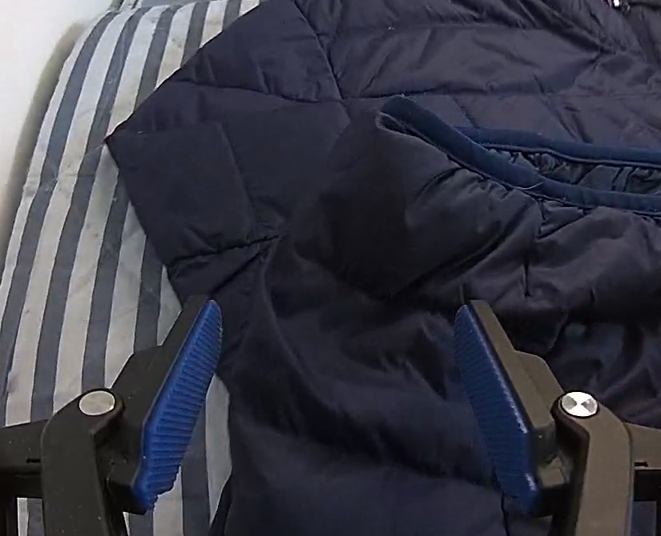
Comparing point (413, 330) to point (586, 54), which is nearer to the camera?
point (413, 330)

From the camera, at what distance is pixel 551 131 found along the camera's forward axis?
227 mm

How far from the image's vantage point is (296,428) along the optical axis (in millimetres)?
154

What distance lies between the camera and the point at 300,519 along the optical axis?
13.6cm

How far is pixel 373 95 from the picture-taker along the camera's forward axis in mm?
233

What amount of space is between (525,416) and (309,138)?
169 mm

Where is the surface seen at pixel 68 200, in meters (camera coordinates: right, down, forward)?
(-0.127, -0.028, 0.214)

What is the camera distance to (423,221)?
15.4 cm

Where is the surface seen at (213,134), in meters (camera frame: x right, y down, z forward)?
(-0.054, -0.060, 0.216)

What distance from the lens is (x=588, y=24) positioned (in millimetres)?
262

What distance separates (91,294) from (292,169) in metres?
0.103

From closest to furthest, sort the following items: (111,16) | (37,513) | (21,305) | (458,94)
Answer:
(37,513)
(21,305)
(458,94)
(111,16)

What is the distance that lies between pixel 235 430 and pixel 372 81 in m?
0.176

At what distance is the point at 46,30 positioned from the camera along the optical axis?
0.801 feet

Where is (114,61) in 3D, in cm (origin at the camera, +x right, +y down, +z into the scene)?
(-12.7, -11.6, 25.0)

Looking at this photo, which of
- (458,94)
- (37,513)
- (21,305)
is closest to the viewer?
(37,513)

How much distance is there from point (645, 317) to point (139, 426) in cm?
18.6

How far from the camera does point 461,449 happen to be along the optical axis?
0.479 ft

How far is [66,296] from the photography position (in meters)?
0.193

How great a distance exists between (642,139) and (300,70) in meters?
0.194

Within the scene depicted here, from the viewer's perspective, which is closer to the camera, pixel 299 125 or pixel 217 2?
pixel 299 125

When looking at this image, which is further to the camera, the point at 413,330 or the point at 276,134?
the point at 276,134

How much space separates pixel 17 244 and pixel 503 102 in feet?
0.827
